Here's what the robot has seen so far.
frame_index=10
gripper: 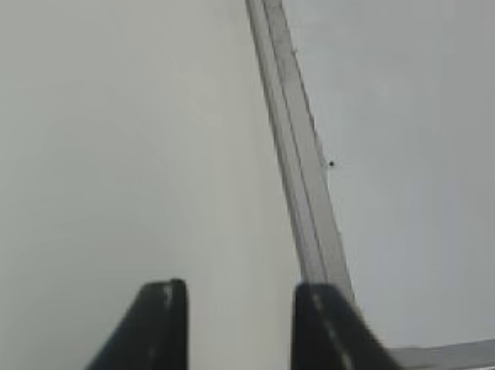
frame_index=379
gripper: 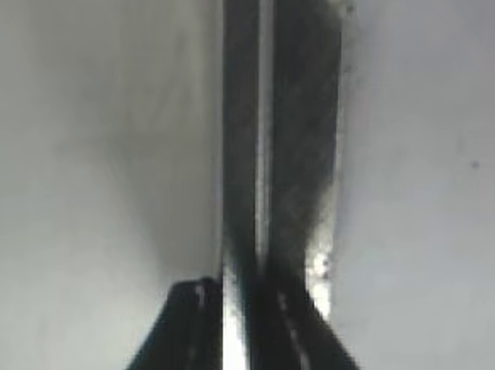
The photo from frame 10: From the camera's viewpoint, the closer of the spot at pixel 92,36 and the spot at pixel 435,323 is the spot at pixel 435,323.
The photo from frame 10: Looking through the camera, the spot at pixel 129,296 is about 38.0 cm away.
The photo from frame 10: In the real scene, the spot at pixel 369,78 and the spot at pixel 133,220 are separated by 14.6 cm, point to point.
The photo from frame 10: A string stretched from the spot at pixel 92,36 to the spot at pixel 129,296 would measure 16.8 cm.
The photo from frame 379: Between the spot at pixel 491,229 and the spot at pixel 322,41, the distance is 4.3 cm.
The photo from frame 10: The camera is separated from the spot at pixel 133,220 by 40.2 cm.
